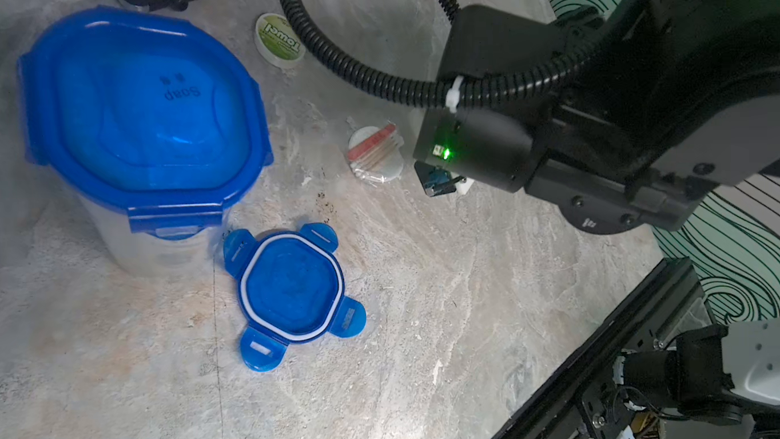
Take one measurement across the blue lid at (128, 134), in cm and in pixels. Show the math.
Actual size ≈ 8.5 cm
Opposite edges: (87, 196), (200, 30)
Size in the image = √((200 - 87)² + (196 - 30)²) = 201 px
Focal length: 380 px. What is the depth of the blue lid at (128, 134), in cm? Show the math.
Depth = focal length · actual size / size in the image = 380 · 8.5 / 201 = 16.1 cm
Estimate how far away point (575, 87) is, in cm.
16.2
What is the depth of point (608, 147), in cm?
17.0
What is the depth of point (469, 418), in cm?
37.2
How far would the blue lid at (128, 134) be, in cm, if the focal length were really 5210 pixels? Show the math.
Depth = focal length · actual size / size in the image = 5210 · 8.5 / 201 = 220.3 cm
